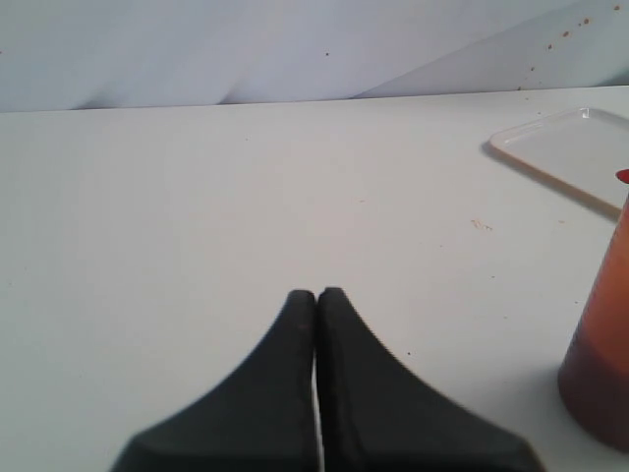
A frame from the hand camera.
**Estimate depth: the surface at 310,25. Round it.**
67 centimetres

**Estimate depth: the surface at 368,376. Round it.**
8 centimetres

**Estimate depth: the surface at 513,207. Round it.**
48 centimetres

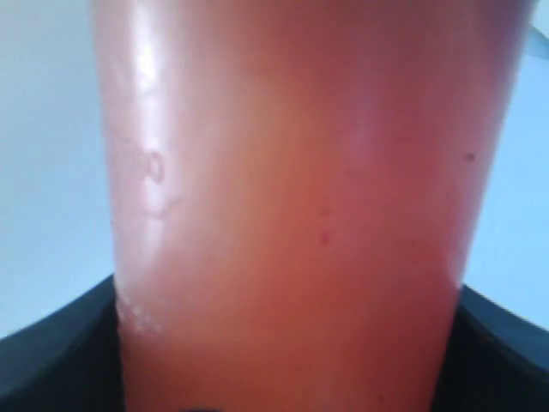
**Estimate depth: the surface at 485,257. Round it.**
34 centimetres

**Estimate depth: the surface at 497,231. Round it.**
34 centimetres

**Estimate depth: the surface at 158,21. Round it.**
6 centimetres

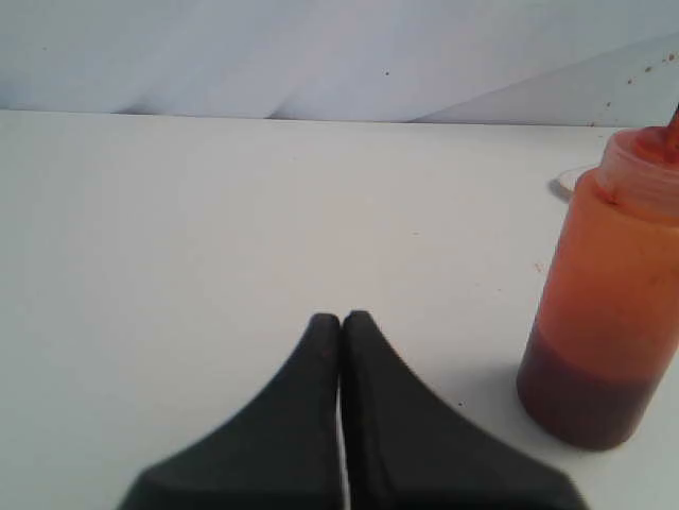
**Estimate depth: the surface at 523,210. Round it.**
54 centimetres

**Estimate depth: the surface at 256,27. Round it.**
66 centimetres

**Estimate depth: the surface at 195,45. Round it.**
67 centimetres

